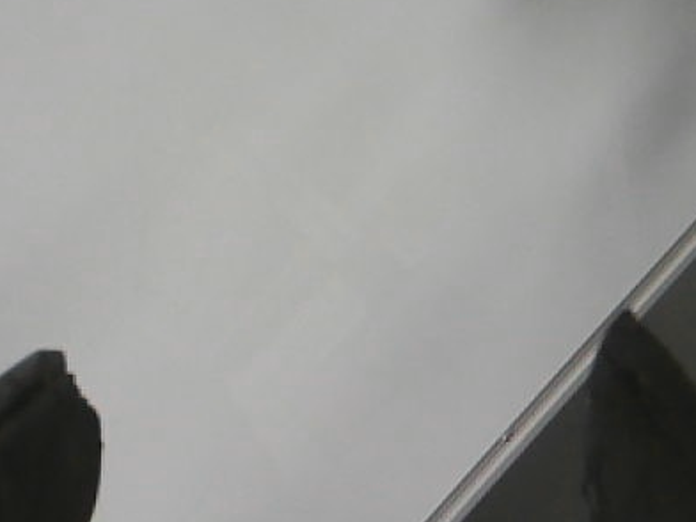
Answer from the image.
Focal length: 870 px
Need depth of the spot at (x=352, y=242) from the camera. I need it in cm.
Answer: Maybe 38.0 cm.
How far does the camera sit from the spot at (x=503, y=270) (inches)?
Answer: That's 16.5 in.
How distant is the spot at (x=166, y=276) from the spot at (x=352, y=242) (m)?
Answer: Around 0.082 m, point to point.
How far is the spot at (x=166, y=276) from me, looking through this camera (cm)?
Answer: Maybe 35.0 cm.
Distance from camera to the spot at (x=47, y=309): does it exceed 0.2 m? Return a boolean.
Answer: True
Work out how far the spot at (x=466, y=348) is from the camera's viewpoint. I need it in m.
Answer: Somewhere near 0.421 m.
